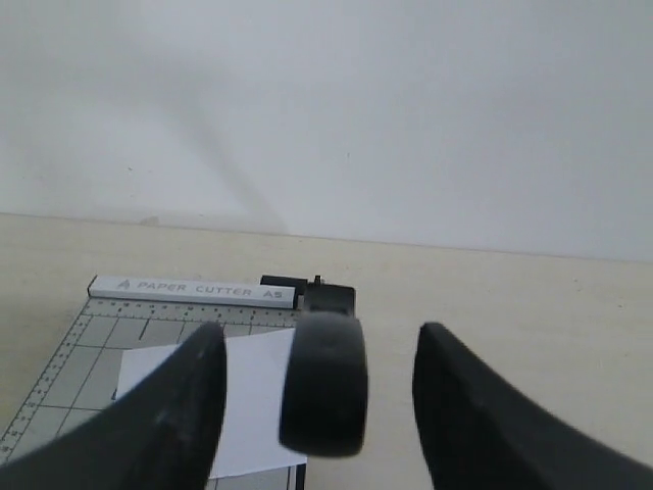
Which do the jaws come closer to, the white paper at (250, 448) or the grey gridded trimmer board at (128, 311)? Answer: The white paper sits closer.
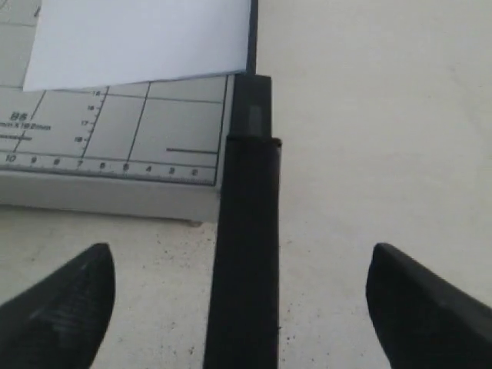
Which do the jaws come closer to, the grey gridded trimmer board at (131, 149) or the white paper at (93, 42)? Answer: The grey gridded trimmer board sits closer.
